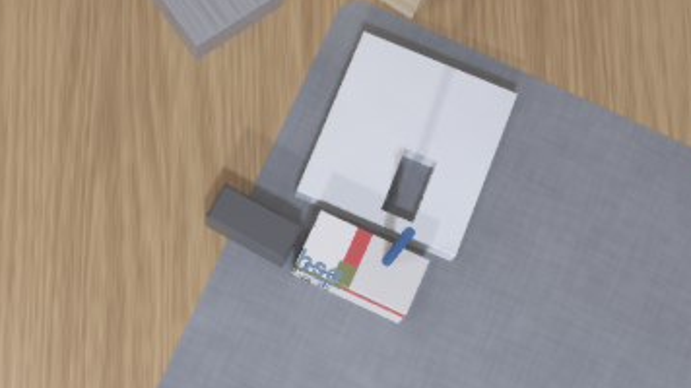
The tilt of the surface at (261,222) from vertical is 90°.
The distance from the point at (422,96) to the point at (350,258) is 10.2 cm.
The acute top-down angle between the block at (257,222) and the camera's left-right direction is 28°.
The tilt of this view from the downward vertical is 16°.
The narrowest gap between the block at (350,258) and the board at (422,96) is 0.8 cm.
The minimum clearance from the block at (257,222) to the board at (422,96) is 1.7 cm.
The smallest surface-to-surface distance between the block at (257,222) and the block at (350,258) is 0.4 cm.
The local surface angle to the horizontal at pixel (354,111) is 0°.
